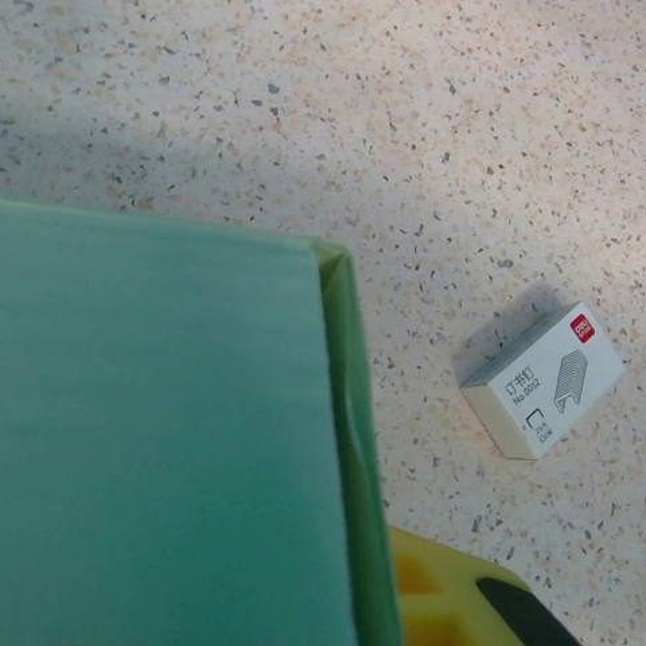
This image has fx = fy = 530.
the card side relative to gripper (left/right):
left
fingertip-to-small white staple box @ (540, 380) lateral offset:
right 9.3cm
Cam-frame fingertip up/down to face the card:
up
